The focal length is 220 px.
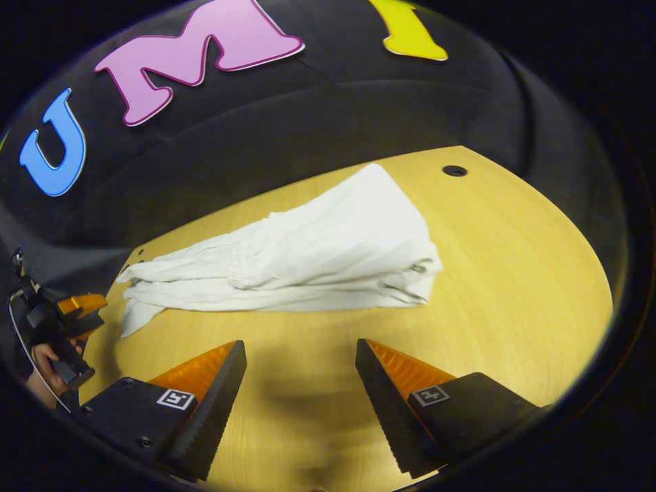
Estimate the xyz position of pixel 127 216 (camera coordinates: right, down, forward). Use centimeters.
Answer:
(-54.8, -10.2, 40.9)

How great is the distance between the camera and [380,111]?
386mm

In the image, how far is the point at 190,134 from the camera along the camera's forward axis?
12.66 inches

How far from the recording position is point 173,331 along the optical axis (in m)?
0.257

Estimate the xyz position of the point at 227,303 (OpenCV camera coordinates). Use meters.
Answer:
(-0.135, 0.090, 0.265)

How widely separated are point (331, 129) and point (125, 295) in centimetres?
64.5

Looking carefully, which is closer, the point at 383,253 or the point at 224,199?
the point at 383,253

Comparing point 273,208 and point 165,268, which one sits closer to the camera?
point 165,268

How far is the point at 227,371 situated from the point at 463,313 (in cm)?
22.8

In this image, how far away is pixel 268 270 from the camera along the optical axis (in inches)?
9.83

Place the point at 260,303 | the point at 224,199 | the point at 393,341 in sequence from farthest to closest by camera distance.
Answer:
the point at 224,199
the point at 260,303
the point at 393,341

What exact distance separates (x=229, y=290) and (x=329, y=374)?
0.592 ft

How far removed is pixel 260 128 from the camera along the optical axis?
365 millimetres

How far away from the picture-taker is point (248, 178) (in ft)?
1.488

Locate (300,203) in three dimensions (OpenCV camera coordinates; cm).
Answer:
(-5.3, -9.5, 42.3)

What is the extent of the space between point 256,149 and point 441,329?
1.544ft

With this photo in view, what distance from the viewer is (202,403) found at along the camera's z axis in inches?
2.27

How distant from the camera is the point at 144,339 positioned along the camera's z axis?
0.250 m

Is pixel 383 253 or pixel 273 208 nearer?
pixel 383 253

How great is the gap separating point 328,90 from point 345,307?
0.434m

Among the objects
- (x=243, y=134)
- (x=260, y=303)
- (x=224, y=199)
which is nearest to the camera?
(x=260, y=303)

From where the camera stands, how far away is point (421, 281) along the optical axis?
0.220m

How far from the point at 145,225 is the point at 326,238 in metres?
0.555
